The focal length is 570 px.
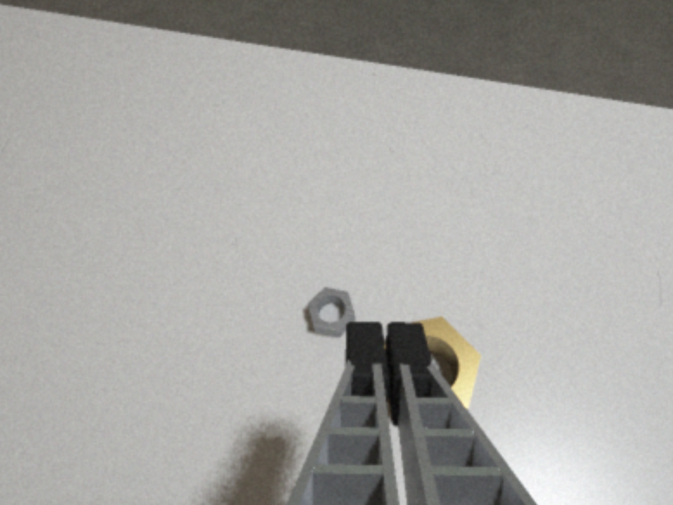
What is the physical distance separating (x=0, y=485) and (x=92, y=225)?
12.4cm

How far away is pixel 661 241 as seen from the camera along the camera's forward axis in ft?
0.908

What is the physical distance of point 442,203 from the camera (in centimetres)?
29.4

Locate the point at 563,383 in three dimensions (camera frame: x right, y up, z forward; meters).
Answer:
(0.098, -0.056, 0.250)

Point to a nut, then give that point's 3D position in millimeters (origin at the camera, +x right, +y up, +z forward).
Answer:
(331,298), at (-2, -21, 267)

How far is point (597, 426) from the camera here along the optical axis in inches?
9.51

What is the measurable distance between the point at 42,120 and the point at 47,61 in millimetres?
49

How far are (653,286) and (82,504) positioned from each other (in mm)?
267

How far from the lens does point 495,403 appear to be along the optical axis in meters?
0.248

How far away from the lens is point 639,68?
110.9 centimetres

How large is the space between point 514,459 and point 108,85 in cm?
30.1

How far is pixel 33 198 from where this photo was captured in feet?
1.017

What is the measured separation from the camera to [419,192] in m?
0.297

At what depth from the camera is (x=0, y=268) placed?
0.292 meters

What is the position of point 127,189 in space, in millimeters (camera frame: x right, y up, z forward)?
(-113, 34, 309)
